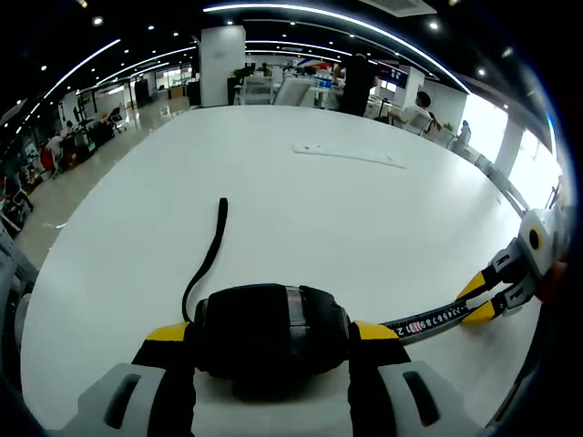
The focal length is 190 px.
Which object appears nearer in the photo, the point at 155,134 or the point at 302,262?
the point at 302,262

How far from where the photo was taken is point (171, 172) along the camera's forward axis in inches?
11.91

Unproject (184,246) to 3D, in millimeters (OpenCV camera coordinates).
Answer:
(-105, 17, 194)

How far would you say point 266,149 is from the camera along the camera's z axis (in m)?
0.374

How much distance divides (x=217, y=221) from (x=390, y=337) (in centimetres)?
20.3

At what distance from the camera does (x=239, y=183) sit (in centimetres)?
28.0

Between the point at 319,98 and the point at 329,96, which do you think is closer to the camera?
the point at 329,96

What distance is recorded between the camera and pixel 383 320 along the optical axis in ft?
0.489

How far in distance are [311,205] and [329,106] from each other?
10.193ft

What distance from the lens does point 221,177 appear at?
11.44 inches

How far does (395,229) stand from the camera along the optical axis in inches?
9.27

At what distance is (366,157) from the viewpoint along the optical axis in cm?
40.2

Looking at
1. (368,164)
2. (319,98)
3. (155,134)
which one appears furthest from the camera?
(319,98)

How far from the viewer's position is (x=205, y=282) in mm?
168

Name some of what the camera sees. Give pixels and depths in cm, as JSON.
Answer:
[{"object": "black tape measure case", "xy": [271, 330], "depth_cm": 7.1}]

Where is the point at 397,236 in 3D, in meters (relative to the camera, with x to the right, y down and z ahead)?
(0.159, 0.007, 0.227)

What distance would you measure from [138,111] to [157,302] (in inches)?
235.93

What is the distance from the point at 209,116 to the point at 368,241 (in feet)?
2.234
